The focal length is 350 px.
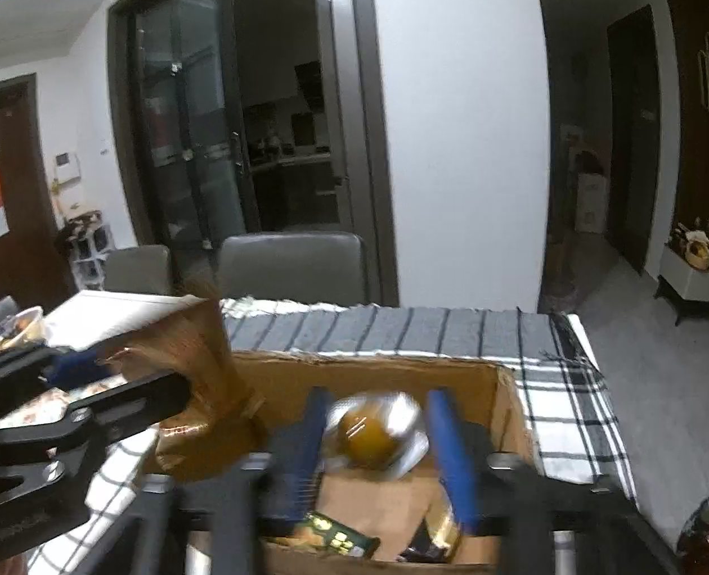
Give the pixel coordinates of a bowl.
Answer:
[16, 328]

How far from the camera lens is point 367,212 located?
145.5 cm

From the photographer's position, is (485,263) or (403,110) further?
(485,263)

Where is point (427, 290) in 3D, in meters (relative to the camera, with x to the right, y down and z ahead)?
(0.309, 0.014, 1.443)

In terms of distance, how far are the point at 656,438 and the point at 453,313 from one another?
1.211 metres

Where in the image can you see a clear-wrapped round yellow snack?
(372,434)

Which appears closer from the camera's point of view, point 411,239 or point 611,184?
point 411,239

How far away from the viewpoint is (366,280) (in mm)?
675

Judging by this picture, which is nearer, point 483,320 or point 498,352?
point 498,352

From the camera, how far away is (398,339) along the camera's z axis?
1.727ft

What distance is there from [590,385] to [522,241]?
0.973 m

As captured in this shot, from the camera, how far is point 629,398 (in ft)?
3.639

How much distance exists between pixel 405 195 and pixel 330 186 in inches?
88.21

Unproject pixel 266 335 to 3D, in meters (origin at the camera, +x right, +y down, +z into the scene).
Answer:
(-0.152, 0.082, 0.579)

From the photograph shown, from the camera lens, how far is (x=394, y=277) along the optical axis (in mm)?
1463

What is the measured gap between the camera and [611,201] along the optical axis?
252.1 cm

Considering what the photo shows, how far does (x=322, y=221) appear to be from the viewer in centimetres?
356.5

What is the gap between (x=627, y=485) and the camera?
221 mm

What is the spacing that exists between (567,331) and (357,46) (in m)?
1.246
